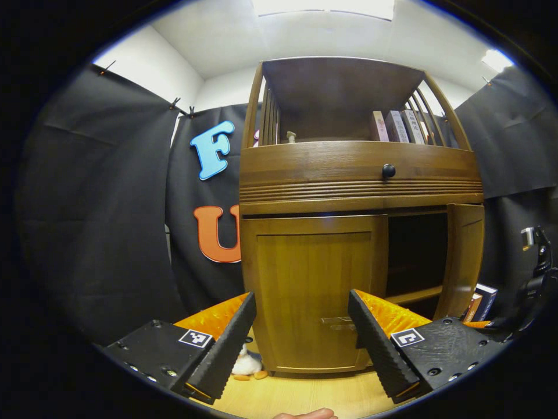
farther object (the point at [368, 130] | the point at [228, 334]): point at [368, 130]
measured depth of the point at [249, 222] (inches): 12
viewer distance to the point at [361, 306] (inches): 4
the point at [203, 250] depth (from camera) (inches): 32
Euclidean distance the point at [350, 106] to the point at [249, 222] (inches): 27
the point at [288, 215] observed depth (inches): 12
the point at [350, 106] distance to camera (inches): 25
